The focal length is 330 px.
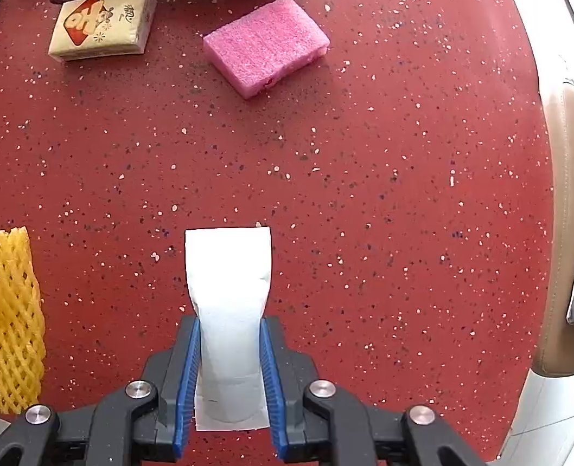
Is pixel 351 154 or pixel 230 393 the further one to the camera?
pixel 351 154

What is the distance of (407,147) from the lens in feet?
0.716

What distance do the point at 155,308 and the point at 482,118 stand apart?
11.15 inches

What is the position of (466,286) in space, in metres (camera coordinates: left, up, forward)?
(-0.136, -0.038, 0.222)

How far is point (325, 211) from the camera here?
213mm

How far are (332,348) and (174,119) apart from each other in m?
0.185

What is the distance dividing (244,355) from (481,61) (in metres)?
0.288

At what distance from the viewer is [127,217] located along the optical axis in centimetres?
20.2

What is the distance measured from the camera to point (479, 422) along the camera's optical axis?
0.224 metres

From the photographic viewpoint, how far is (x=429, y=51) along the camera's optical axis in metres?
0.220

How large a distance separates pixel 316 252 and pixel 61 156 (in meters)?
0.193

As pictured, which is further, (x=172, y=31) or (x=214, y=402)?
(x=172, y=31)

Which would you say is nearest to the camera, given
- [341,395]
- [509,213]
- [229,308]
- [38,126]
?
[341,395]

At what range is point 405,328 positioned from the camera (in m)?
0.217

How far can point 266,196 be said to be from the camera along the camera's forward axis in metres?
0.210

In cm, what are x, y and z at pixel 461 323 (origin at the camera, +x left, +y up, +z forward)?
(-13.4, -6.5, 22.1)

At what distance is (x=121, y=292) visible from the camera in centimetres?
20.2

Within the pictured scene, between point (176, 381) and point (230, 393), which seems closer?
point (176, 381)

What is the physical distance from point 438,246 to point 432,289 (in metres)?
0.030

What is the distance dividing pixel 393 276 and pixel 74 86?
0.269 metres

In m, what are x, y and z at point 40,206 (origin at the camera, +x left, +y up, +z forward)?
(0.179, 0.021, 0.197)

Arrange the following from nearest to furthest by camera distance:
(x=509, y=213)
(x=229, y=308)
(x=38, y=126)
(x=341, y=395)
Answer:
(x=341, y=395)
(x=229, y=308)
(x=38, y=126)
(x=509, y=213)

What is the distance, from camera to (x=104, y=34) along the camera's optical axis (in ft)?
0.585
